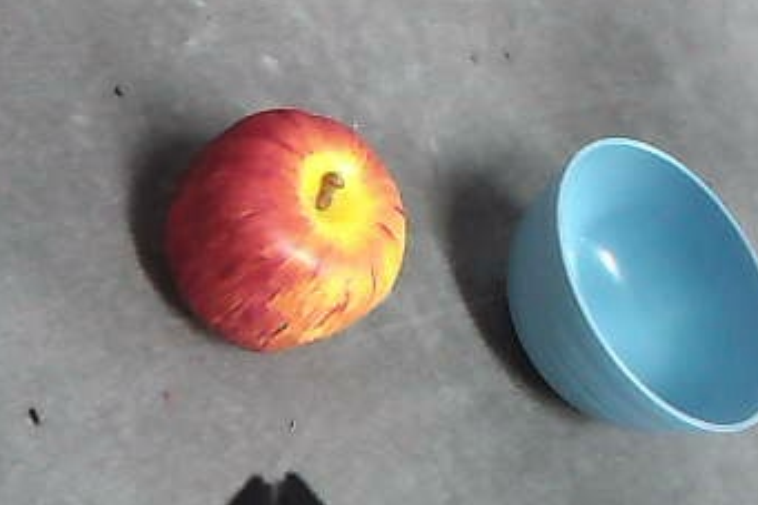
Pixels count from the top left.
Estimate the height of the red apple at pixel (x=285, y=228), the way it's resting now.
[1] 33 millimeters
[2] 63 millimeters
2
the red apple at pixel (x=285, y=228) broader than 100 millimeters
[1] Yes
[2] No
2
